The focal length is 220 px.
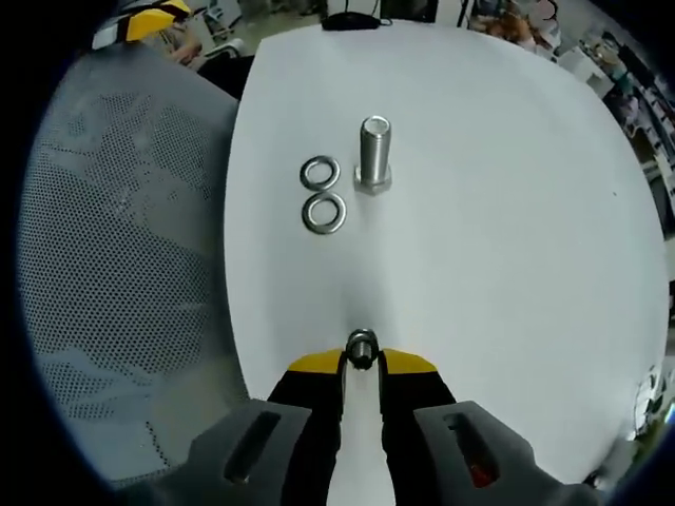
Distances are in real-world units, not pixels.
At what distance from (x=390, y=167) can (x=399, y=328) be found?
13.6 cm

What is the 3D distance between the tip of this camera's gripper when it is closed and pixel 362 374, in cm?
4.4

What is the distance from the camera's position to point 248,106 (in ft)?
0.711

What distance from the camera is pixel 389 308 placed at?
16.2 centimetres

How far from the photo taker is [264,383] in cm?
15.2

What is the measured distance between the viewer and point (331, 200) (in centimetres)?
18.1

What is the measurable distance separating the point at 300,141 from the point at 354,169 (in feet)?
0.216

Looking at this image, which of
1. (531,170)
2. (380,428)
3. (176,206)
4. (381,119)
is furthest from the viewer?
(531,170)

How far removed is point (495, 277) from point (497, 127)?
18.7 cm

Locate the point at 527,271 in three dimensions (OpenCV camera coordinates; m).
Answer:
(0.163, 0.016, 0.163)

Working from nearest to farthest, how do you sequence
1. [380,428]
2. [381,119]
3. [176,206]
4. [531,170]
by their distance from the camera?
[381,119] → [380,428] → [176,206] → [531,170]

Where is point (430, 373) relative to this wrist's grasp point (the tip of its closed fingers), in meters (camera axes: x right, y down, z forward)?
(0.021, -0.006, -0.048)

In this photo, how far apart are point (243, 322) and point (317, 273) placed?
0.251 feet

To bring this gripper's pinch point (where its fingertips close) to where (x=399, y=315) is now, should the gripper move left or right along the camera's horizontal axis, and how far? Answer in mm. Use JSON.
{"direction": "right", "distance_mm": 23}

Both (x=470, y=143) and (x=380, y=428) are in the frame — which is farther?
(x=470, y=143)

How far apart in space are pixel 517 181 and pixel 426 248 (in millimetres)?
137

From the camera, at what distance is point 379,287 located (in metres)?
0.166

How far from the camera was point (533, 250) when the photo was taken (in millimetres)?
167

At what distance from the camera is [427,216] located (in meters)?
0.176

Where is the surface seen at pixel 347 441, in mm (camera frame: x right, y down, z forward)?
(-5, 157, 139)

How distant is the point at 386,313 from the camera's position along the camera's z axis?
161 millimetres

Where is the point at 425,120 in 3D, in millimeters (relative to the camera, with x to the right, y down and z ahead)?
(77, -142, 199)

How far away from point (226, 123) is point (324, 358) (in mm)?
287

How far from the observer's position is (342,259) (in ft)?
0.560

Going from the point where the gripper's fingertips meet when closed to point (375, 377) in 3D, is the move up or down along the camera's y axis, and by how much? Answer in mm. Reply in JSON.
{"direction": "down", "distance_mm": 39}

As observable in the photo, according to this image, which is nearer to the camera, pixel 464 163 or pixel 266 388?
pixel 266 388

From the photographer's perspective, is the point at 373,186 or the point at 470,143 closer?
the point at 373,186
